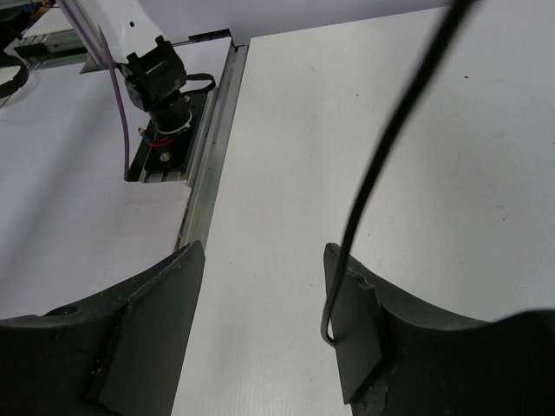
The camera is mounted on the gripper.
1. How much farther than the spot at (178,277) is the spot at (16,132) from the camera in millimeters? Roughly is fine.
593 mm
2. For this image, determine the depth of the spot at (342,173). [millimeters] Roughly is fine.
459 mm
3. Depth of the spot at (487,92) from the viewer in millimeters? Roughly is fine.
498 mm
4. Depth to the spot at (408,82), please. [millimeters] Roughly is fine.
545 mm
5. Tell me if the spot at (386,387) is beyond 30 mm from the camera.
yes
